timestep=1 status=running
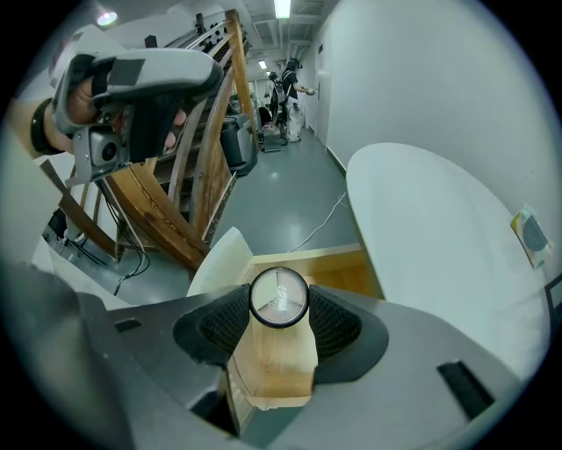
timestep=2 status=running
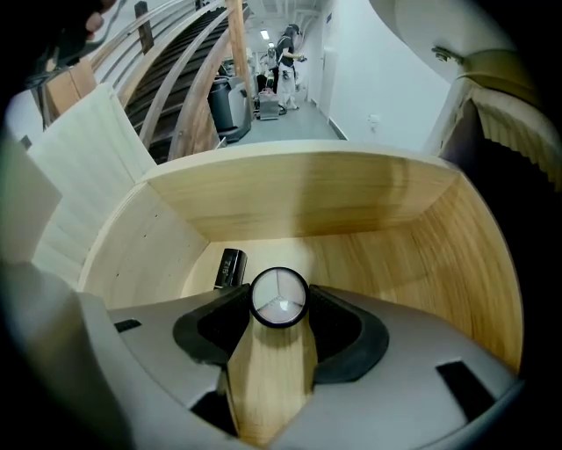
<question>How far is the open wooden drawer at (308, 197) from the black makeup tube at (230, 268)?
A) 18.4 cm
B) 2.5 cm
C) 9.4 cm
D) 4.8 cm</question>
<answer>C)</answer>
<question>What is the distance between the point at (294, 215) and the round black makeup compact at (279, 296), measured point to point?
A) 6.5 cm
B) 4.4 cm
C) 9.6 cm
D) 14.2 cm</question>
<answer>A)</answer>
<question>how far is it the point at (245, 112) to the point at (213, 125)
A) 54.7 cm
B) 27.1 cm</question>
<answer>A)</answer>
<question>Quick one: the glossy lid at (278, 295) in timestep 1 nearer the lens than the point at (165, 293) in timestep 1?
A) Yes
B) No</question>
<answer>A)</answer>
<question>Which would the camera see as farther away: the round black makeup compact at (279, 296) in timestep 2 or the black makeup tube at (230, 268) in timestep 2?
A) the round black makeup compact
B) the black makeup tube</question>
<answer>B)</answer>
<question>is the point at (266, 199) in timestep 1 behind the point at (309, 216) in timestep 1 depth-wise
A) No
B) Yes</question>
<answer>B)</answer>
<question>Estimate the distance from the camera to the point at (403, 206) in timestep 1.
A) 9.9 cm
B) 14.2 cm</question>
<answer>A)</answer>
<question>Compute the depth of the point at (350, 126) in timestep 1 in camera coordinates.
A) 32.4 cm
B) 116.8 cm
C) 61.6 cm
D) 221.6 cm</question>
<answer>B)</answer>
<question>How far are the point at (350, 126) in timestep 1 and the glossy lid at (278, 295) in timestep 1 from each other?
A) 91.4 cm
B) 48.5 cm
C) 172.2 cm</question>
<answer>C)</answer>
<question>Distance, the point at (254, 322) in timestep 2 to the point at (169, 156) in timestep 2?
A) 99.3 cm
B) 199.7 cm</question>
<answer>A)</answer>
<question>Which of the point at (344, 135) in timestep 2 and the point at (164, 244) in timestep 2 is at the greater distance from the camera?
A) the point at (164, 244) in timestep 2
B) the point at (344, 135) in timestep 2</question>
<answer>B)</answer>
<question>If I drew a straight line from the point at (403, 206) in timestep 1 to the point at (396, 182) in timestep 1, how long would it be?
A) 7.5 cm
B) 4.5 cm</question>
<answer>B)</answer>
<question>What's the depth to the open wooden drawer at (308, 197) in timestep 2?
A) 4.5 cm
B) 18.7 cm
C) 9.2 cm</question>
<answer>C)</answer>
